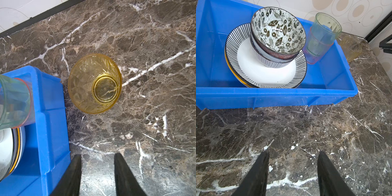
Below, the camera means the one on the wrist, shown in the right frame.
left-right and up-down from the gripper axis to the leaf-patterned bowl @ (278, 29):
left by 32 mm, then up by 94 mm
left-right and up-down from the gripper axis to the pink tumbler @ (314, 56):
right by 77 mm, then up by 21 mm
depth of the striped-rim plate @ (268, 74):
299 mm
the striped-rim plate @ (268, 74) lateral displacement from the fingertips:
left by 58 mm
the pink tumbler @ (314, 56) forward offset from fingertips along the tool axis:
323 mm
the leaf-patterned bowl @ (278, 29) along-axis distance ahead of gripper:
263 mm
